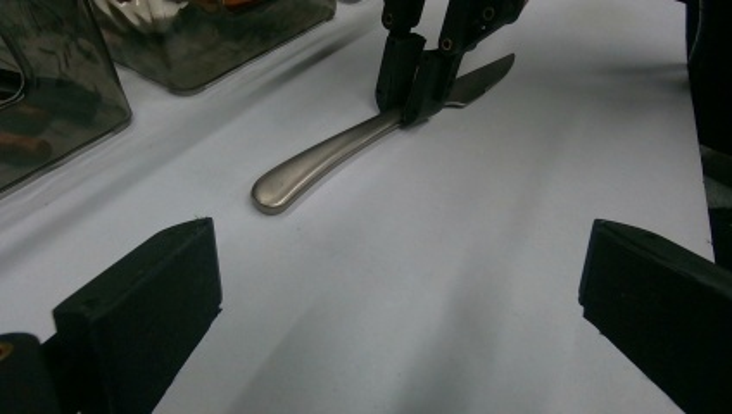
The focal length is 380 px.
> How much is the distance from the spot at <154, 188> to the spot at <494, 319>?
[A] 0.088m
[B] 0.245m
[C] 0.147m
C
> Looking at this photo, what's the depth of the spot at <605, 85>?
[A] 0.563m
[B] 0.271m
B
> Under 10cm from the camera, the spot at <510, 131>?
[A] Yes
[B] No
B
